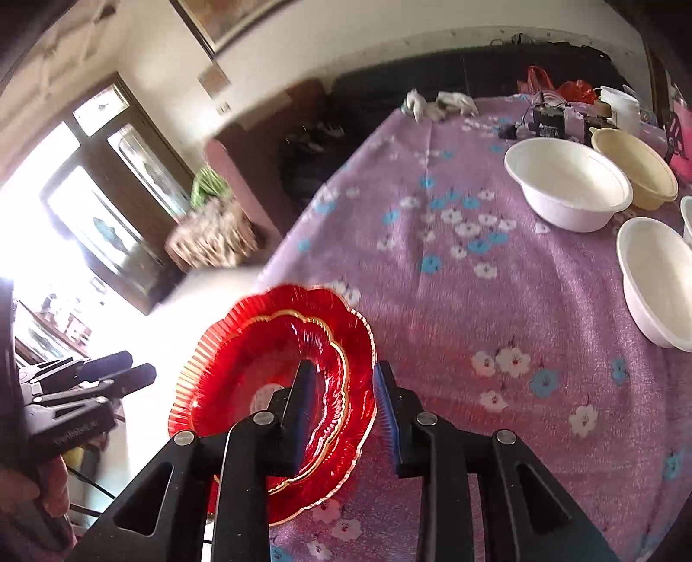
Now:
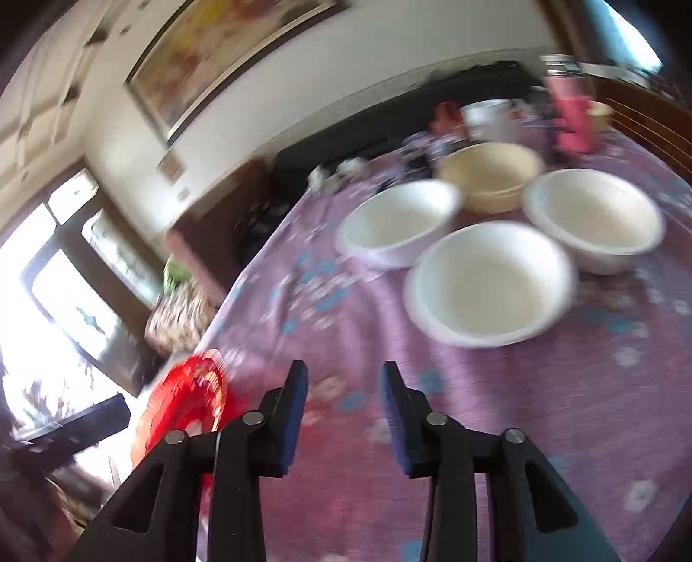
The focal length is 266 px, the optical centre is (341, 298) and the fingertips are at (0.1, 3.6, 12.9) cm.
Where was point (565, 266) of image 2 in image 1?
out of view
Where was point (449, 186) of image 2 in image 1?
[613, 164]
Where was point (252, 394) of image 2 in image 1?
[388, 349]
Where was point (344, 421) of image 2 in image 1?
[539, 407]
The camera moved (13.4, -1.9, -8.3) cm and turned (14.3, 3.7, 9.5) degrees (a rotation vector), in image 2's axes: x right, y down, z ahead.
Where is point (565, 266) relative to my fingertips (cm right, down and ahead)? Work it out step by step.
Same point in image 1: out of view, so can't triangulate
Depth ≈ 14.0 cm
Right of the camera ≈ 16.1 cm
Down from the camera ≈ -2.3 cm
Offset = (right, down, depth) - fingertips = (16.1, -2.3, 14.0) - (0.1, 3.6, 12.9) = (16.0, -5.9, 1.1) cm
Is that point where the fingertips would close? no
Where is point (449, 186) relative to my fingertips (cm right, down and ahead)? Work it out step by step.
Same point in image 1: (613, 164)
Lens distortion: too large to triangulate
Depth ≈ 27.5 cm
Right of the camera ≈ 12.7 cm
Down from the camera ≈ -13.2 cm
Offset = (right, down, depth) - fingertips = (12.7, -13.2, 27.5) - (0.1, 3.6, 12.9) = (12.6, -16.8, 14.6) cm
Is that point where the fingertips would close? no
